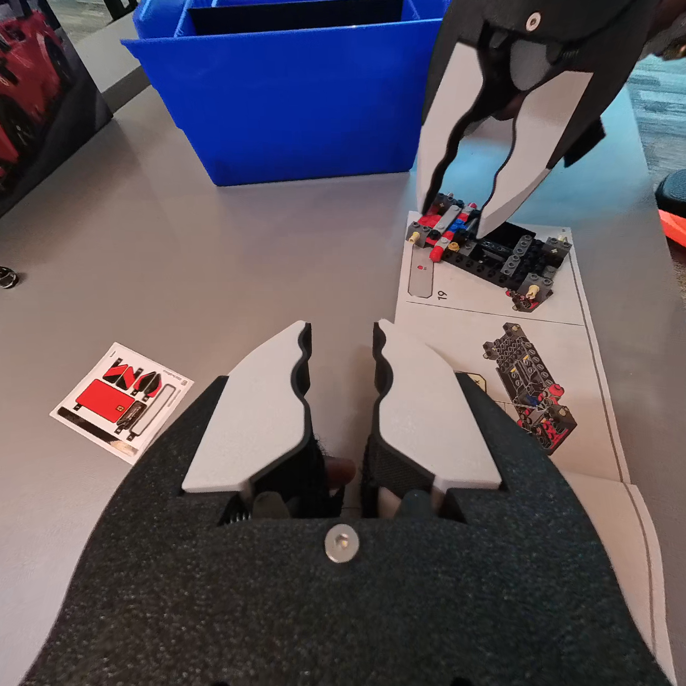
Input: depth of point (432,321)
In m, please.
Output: 0.194 m.
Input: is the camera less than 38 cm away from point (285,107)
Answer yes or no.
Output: Yes.
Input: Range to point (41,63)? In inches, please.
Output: 10.1 in.
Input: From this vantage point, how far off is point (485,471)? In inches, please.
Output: 2.6 in.
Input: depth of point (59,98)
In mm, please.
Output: 275 mm.
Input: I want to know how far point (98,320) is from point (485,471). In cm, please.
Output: 25.0 cm.
